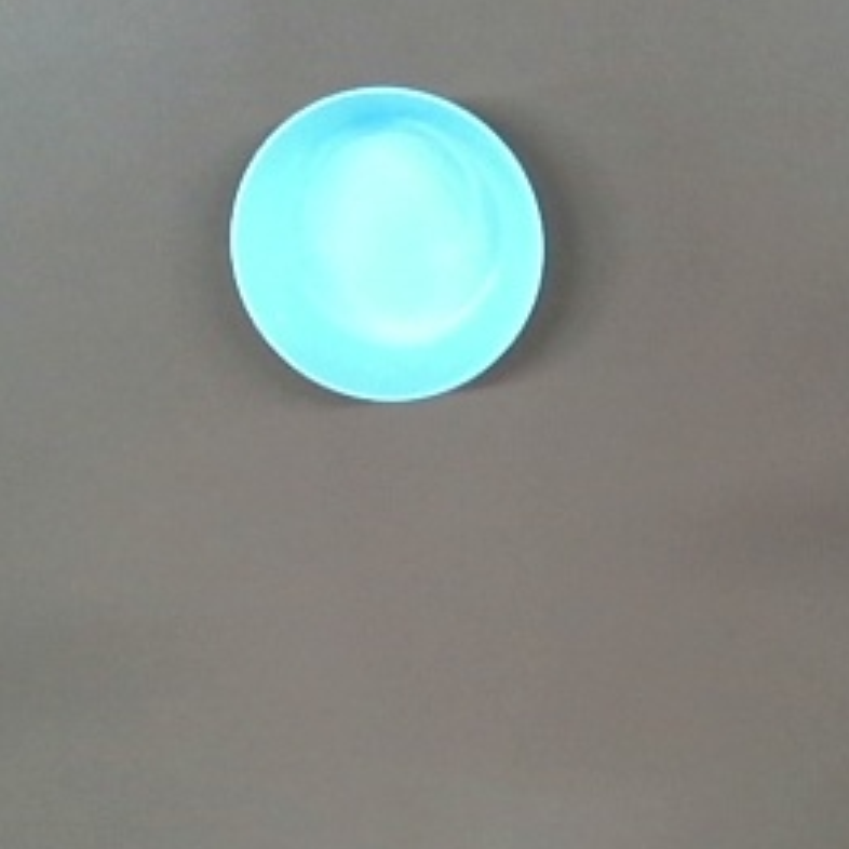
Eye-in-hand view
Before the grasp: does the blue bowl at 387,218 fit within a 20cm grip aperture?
yes
